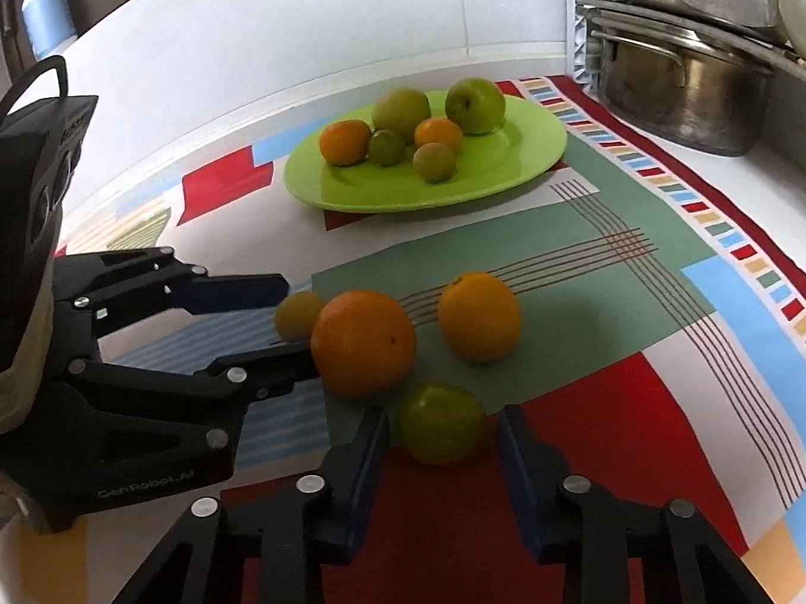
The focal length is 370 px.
Input: If you measured both the big yellow-green fruit @ x=442, y=420 and the orange @ x=363, y=334, which would turn out narrower?
A) the orange
B) the big yellow-green fruit
Output: B) the big yellow-green fruit
Input: in the frame, does the orange @ x=363, y=334 sit left or right of the green plate @ x=498, y=161?
A) right
B) left
Output: B) left
Input: camera-relative depth of the green round fruit @ x=385, y=147 versus the orange @ x=363, y=334: closer or farther?
A) closer
B) farther
Output: B) farther
Input: to bring the green plate @ x=498, y=161 to the orange @ x=363, y=334, closer to camera or farther from camera?
A) farther
B) closer
Output: B) closer
Input: Suppose the big yellow-green fruit @ x=442, y=420 doesn't move. Would the green plate @ x=498, y=161 have to travel farther from the camera or closer to the camera to reach it?
A) closer
B) farther
Output: A) closer
